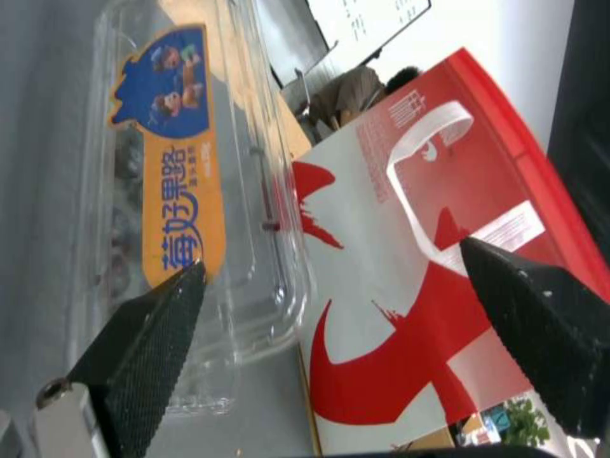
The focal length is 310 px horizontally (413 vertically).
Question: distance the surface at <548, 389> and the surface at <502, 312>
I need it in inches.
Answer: approximately 0.8 in

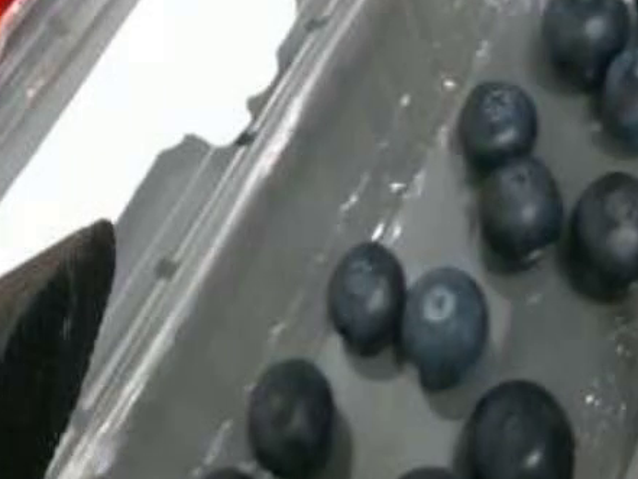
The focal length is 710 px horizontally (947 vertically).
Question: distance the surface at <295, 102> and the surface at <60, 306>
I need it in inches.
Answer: approximately 4.4 in

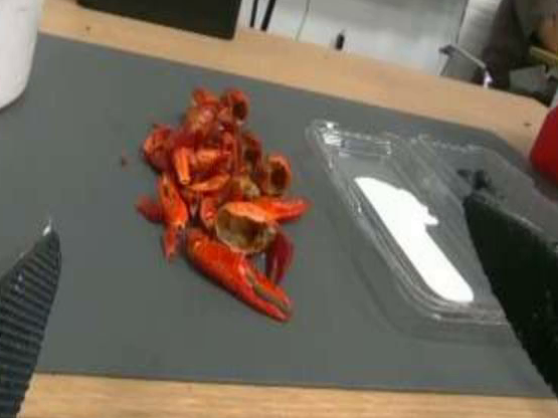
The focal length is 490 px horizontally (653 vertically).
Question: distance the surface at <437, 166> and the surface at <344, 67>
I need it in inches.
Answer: approximately 13.1 in

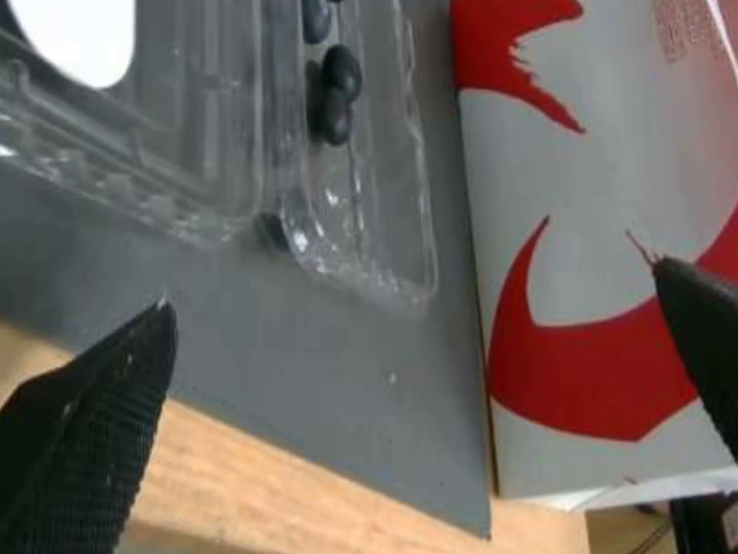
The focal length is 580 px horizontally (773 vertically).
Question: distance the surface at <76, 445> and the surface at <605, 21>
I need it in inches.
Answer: approximately 15.3 in

